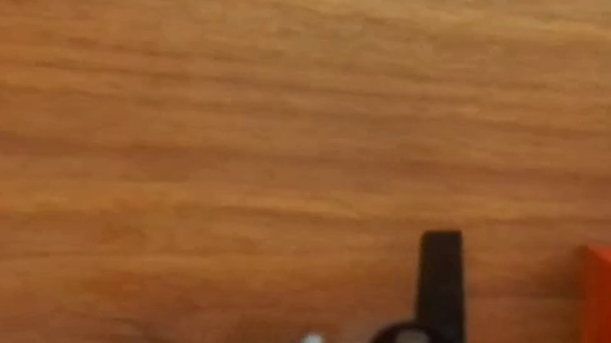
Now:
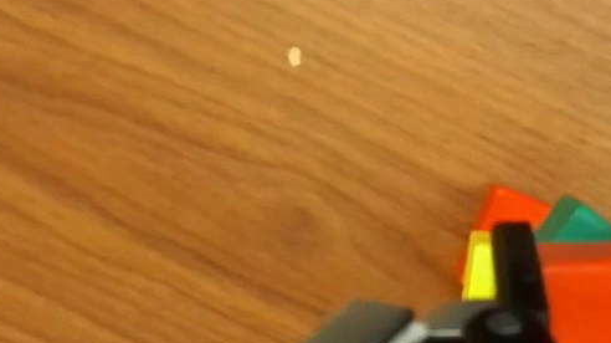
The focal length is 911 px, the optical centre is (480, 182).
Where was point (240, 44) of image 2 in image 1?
out of view
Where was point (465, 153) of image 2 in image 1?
out of view
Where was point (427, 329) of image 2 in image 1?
on the gripper
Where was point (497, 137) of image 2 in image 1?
out of view
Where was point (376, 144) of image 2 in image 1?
out of view
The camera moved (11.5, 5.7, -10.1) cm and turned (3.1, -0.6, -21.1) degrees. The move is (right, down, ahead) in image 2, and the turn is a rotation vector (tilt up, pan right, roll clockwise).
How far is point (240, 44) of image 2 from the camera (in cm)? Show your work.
Same point in image 1: out of view, so can't triangulate
Depth by eye ≈ 28.8 cm
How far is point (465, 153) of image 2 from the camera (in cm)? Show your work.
Same point in image 1: out of view, so can't triangulate
Depth by eye ≈ 29.1 cm
